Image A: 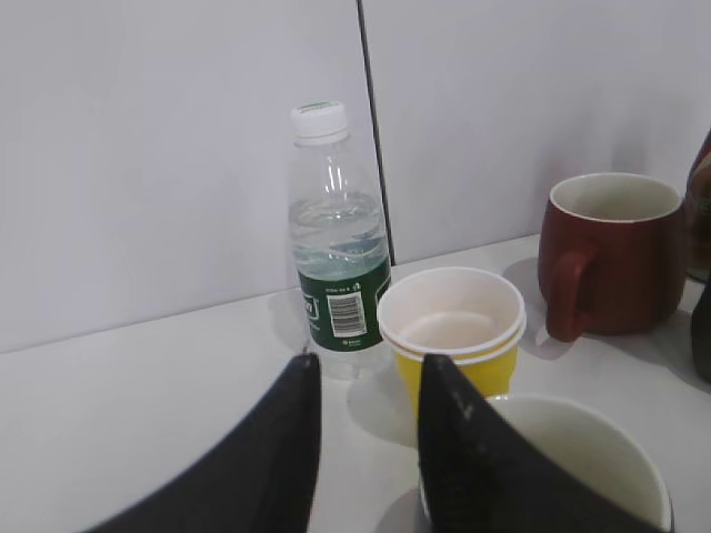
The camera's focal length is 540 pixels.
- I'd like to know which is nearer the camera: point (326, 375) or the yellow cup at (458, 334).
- the yellow cup at (458, 334)
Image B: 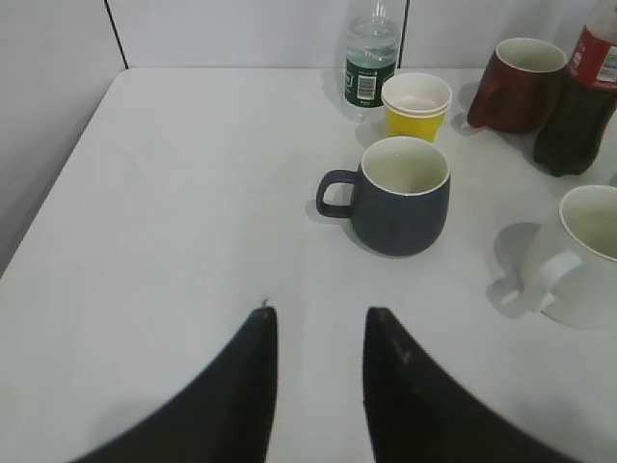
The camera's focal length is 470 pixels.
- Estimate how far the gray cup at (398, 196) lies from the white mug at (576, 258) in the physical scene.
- 134 millimeters
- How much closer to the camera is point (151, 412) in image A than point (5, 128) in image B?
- 149 millimeters
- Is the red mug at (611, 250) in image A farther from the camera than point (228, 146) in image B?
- no
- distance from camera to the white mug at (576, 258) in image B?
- 340 millimeters
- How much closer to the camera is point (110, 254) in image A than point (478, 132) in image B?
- 153 millimeters
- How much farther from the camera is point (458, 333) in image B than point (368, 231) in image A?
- 66 millimeters
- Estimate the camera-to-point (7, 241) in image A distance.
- 401 millimeters
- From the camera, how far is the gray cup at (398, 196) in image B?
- 391 millimeters
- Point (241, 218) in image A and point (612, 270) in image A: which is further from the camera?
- point (241, 218) in image A
